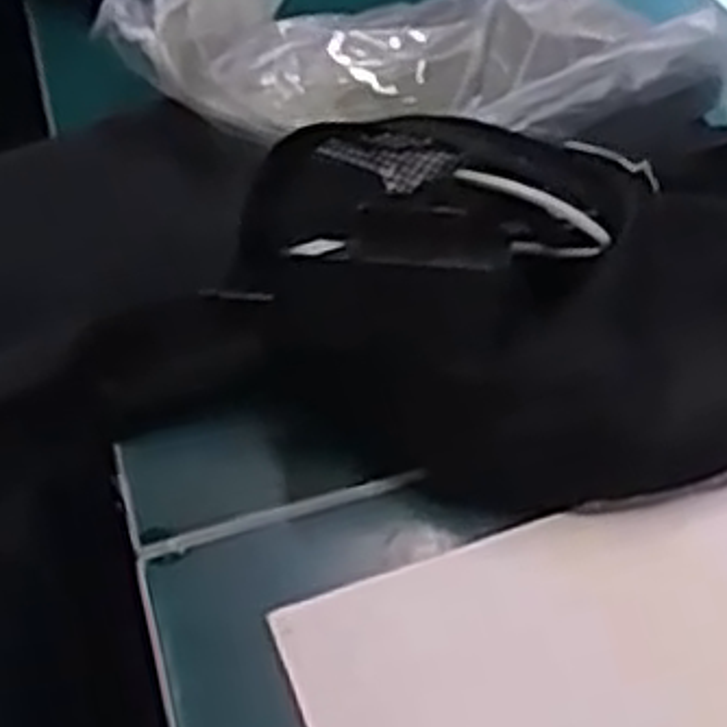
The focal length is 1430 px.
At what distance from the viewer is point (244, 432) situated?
505 millimetres

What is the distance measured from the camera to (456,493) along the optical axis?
0.478m

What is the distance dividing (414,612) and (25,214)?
23.8cm

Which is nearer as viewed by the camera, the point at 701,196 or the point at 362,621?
the point at 362,621

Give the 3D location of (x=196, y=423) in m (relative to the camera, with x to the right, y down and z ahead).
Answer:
(-0.058, 0.020, 0.511)

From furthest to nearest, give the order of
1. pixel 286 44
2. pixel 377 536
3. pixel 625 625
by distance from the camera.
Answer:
pixel 286 44, pixel 377 536, pixel 625 625

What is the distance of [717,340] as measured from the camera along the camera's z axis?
48.8 centimetres

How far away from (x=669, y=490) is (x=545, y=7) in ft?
0.902

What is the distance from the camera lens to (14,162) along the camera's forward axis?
606mm

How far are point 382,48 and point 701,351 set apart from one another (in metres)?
0.232

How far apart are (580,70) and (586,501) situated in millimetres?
207

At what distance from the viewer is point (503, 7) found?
651 mm

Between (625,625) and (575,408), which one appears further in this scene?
(575,408)

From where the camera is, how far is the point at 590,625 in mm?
431

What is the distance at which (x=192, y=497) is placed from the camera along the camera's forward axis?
19.36 inches

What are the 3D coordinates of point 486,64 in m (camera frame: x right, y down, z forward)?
(0.056, -0.136, 0.637)

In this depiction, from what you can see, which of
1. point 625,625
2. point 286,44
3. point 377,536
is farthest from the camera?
point 286,44

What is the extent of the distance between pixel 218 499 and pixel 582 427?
12.3 centimetres

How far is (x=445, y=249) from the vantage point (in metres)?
0.482

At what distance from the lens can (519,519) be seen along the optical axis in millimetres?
473

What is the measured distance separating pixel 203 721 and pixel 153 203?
0.706ft

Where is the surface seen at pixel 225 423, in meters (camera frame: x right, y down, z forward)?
(-0.048, 0.020, 0.508)

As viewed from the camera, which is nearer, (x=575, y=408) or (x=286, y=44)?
(x=575, y=408)
